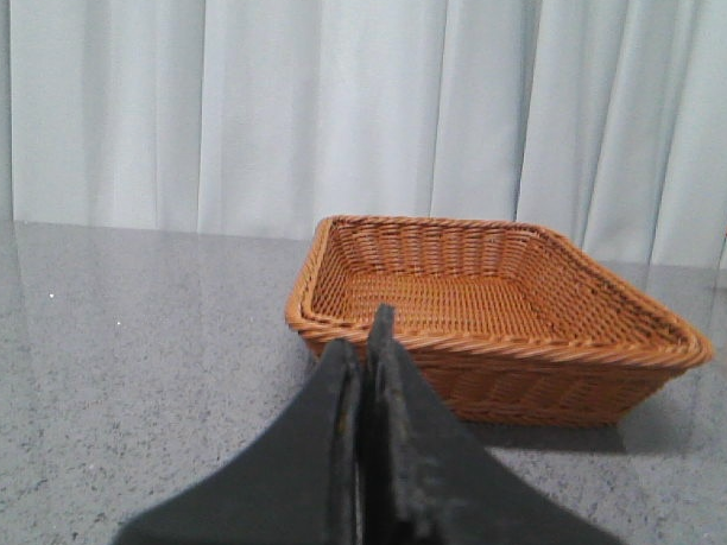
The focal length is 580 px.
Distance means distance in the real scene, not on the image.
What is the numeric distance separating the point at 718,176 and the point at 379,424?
2.688 feet

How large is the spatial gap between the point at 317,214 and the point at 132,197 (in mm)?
250

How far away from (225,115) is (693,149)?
608mm

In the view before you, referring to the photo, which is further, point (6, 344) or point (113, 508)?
point (6, 344)

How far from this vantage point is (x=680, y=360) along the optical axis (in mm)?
308

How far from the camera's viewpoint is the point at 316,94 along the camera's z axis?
74.9 centimetres

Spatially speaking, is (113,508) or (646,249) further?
(646,249)

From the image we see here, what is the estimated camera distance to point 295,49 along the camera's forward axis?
732 mm

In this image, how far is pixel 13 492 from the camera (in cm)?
27.6

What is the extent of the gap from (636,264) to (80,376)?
0.685 metres

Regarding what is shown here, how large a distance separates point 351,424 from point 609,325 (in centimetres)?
36.5

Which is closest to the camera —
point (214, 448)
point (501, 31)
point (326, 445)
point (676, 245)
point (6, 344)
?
point (326, 445)

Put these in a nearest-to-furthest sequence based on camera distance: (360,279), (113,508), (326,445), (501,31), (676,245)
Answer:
(326,445) < (113,508) < (360,279) < (501,31) < (676,245)

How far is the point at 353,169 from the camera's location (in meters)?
0.776

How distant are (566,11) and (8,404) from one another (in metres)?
0.695

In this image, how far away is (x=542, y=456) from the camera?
32.8 centimetres

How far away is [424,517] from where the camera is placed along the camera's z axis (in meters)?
0.062

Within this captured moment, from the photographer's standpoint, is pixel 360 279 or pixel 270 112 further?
pixel 270 112

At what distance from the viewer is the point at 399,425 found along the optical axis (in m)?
0.085

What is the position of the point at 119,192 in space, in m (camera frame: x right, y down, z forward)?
(-0.328, -0.107, 0.789)

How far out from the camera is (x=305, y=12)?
0.719 meters

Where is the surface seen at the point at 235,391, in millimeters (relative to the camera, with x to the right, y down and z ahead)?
(-82, 76, 378)

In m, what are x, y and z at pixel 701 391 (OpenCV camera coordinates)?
(0.241, 0.084, 0.419)
